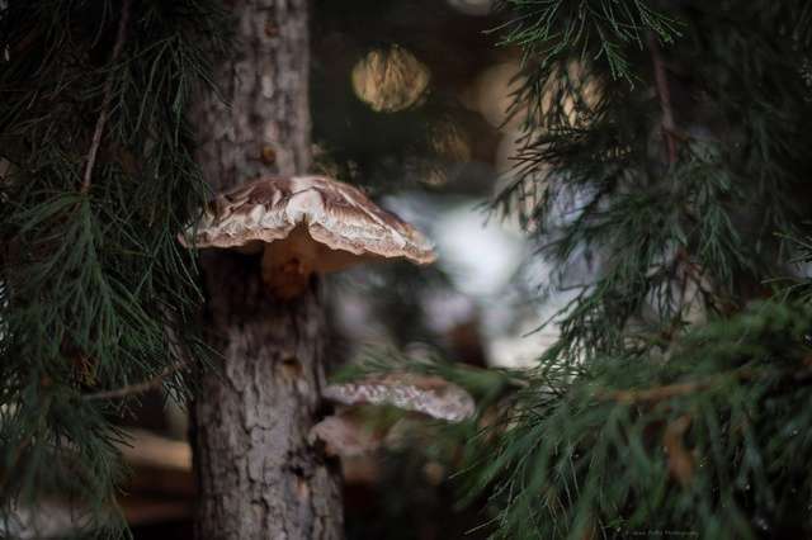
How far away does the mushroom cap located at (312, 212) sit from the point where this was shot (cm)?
The camera is 55.9 cm from the mushroom cap located at (312, 212).

